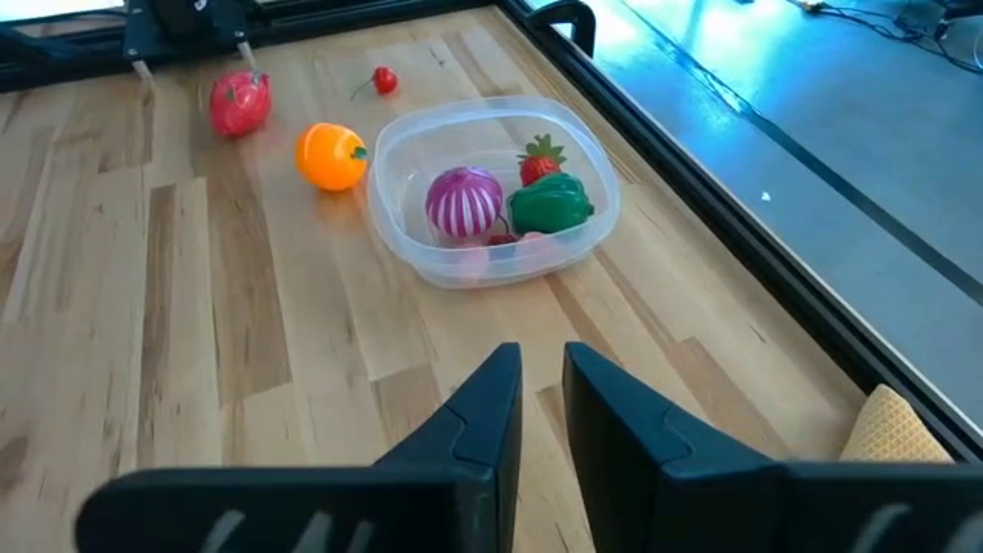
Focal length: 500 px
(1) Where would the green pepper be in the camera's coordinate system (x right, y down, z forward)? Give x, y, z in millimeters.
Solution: 31, -52, 348
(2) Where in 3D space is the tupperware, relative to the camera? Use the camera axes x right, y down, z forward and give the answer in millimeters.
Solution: -6, -62, 360
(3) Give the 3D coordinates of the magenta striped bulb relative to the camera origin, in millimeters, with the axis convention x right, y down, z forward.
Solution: -28, -56, 349
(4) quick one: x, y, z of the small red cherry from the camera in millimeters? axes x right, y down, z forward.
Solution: -119, -200, 499
